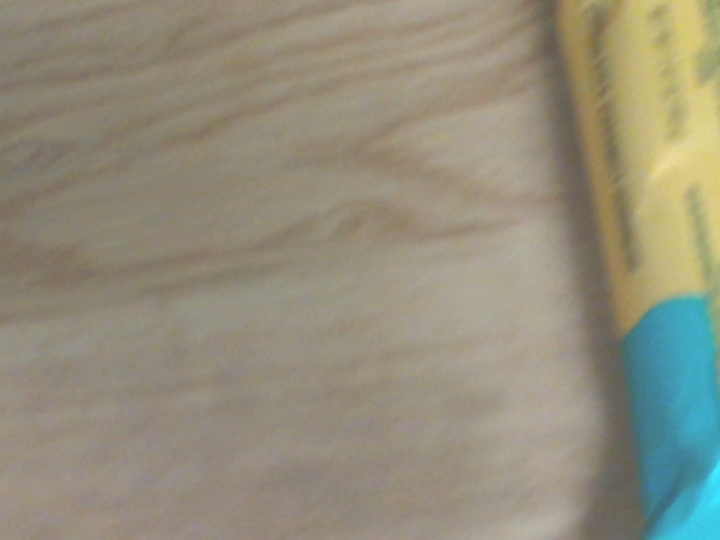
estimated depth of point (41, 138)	0.306 meters
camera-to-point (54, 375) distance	0.296 meters
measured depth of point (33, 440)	0.293 meters
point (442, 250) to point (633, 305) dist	0.047 meters
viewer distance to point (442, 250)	0.305 meters
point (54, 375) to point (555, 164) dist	0.133 meters
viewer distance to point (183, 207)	0.304 meters
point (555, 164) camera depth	0.310 meters
